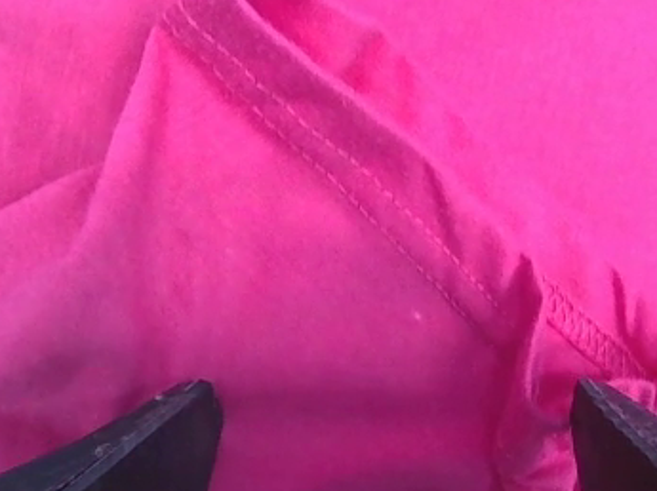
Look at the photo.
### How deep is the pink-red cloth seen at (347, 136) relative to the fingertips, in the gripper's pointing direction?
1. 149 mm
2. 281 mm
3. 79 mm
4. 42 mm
4

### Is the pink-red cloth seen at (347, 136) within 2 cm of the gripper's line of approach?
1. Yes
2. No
2

